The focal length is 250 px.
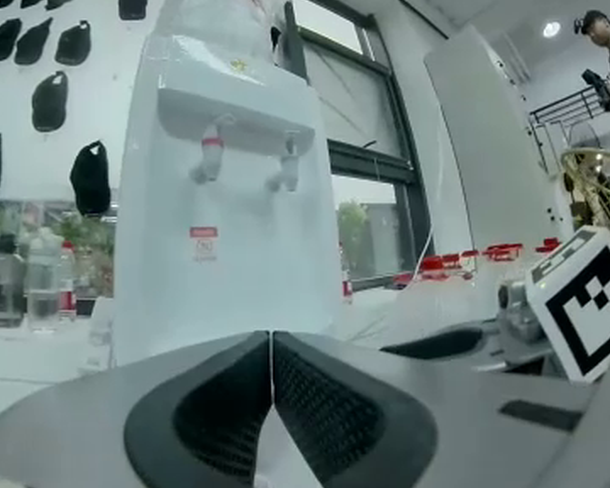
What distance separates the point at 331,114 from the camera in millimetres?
1302

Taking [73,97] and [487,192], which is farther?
[487,192]

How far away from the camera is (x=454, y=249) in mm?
1450

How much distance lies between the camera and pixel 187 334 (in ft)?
0.84

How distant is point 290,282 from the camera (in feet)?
1.17

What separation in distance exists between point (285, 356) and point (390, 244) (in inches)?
62.61

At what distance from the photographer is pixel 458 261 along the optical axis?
0.90m

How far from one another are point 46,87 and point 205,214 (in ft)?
3.30

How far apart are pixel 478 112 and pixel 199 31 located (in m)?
1.57

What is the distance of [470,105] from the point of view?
129.0 cm

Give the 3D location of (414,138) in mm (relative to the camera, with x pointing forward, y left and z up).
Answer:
(1619, -767, 702)

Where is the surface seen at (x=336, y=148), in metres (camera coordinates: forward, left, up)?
(1.237, -0.167, 0.480)

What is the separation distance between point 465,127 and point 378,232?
2.717 ft

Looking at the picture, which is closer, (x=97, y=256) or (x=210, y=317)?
(x=210, y=317)

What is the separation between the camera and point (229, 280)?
11.81 inches

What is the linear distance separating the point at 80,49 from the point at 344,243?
1.54 meters

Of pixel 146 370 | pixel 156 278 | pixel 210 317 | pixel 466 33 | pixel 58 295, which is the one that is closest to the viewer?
pixel 146 370

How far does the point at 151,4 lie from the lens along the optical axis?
2.562 feet

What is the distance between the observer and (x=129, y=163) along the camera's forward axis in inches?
8.27

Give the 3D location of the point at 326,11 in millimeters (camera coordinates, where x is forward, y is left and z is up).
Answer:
(1548, -234, 1825)

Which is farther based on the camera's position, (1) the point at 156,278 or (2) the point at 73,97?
(2) the point at 73,97

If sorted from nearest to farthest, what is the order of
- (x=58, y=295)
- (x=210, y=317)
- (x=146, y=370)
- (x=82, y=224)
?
1. (x=146, y=370)
2. (x=210, y=317)
3. (x=58, y=295)
4. (x=82, y=224)

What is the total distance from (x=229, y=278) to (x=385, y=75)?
2.01 meters
